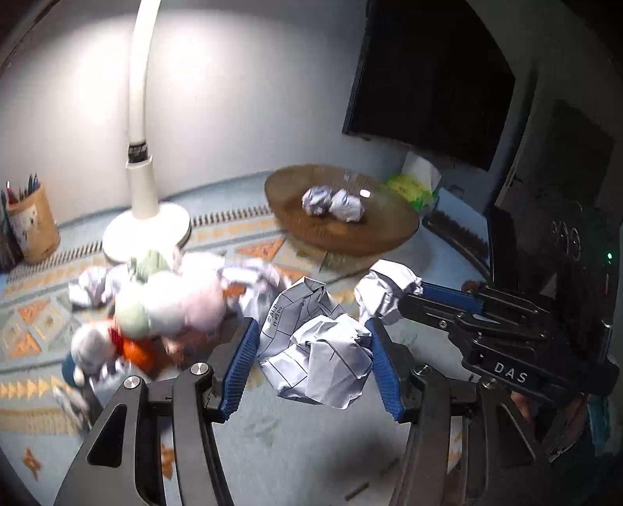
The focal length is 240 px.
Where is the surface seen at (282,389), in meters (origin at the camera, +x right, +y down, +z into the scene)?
(-0.015, 0.069, 0.107)

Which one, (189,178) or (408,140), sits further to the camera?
(408,140)

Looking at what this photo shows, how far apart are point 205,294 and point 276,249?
201mm

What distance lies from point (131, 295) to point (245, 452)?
0.564 feet

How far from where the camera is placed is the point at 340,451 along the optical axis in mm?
165

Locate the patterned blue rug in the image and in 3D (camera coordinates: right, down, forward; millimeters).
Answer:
(273, 442), at (-34, 168, 164)

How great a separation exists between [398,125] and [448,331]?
49.2 cm

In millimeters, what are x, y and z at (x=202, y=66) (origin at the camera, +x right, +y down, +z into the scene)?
(-188, -327, 294)

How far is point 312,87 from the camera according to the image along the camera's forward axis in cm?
43.0

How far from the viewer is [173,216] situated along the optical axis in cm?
35.9

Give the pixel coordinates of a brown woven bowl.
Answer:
[391, 238]

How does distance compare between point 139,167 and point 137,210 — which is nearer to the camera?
point 139,167

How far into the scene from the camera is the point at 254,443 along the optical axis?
0.16 m

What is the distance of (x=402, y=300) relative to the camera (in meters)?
0.17

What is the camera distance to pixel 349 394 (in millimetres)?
99

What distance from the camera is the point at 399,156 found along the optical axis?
0.70 metres

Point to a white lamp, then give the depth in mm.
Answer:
(146, 230), 320 mm

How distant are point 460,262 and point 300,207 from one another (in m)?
0.37

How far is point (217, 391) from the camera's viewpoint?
0.218ft

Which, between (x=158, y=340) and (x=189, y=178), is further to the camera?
(x=189, y=178)
